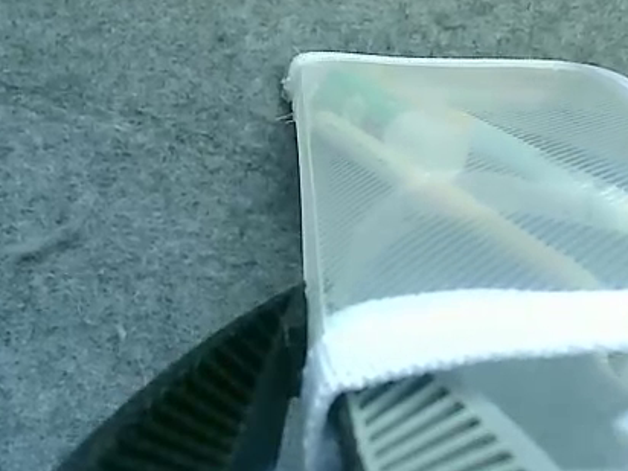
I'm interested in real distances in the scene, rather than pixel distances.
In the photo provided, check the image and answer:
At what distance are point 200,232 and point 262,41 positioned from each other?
84 mm

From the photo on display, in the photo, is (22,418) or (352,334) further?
(22,418)

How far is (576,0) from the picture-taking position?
289 mm

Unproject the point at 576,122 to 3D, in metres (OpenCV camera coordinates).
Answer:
(0.098, -0.042, 0.253)

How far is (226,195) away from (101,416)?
10.4cm

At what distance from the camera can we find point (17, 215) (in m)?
0.28

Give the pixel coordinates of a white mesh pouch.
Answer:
(512, 208)

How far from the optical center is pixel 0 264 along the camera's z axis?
0.936 feet

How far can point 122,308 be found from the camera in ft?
0.94

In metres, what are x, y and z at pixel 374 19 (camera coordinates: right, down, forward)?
(0.025, -0.091, 0.287)

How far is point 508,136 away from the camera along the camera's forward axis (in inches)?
9.78

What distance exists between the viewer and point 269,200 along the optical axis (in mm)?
287

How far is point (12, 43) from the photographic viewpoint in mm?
283

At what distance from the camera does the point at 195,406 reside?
106 millimetres

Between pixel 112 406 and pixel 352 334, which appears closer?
pixel 352 334

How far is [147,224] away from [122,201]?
1.4cm

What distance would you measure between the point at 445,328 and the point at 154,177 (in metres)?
0.20

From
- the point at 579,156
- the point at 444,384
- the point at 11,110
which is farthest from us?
the point at 11,110
